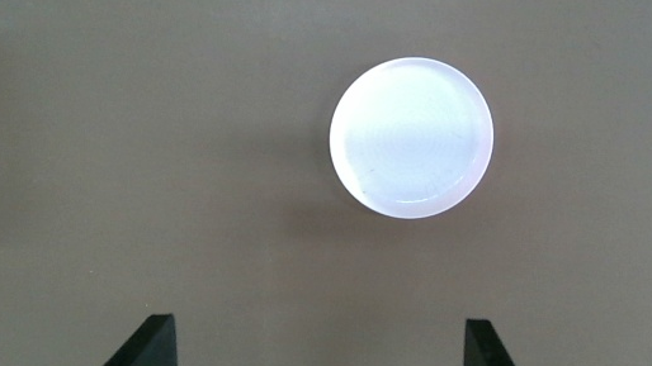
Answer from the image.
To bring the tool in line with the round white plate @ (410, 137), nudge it right.
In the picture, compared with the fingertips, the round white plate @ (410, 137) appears higher.
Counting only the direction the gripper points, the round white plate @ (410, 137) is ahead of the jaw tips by 40.8 cm.
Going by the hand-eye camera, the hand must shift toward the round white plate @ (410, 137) up.
